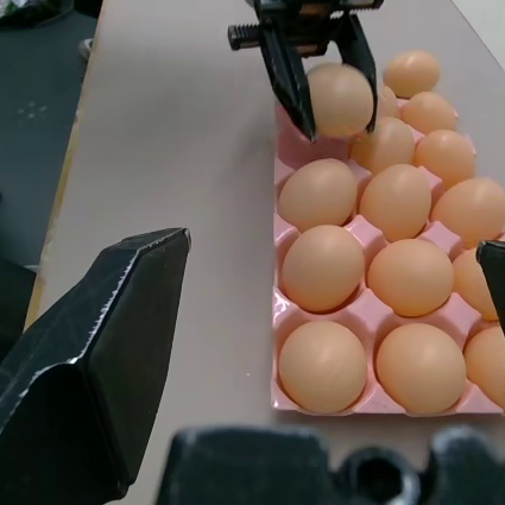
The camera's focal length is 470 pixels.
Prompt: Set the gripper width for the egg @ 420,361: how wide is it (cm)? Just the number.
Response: 3.9

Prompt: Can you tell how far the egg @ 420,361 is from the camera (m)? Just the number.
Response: 0.205

